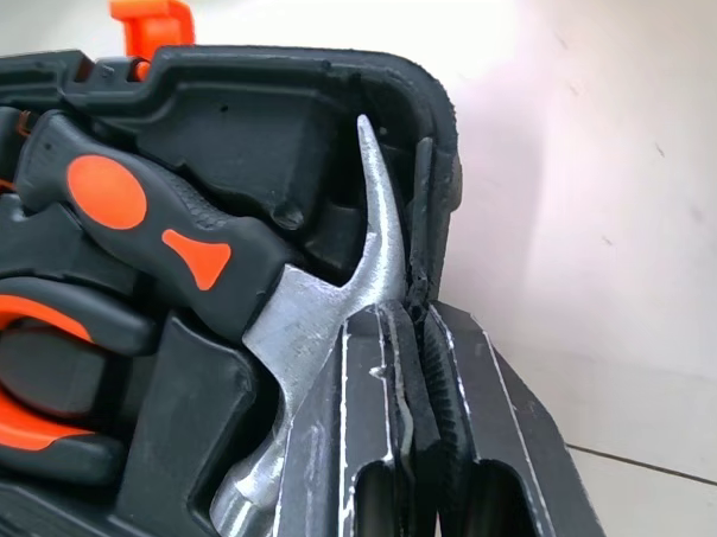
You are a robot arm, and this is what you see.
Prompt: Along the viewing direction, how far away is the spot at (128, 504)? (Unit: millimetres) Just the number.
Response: 116

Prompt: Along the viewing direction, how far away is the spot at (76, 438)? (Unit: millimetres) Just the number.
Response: 124

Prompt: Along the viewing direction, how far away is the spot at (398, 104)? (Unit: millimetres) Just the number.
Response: 102

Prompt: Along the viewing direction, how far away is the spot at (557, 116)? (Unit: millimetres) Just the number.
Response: 154

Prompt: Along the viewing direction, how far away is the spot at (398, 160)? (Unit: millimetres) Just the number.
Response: 106

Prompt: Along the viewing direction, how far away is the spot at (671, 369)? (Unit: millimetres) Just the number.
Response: 122

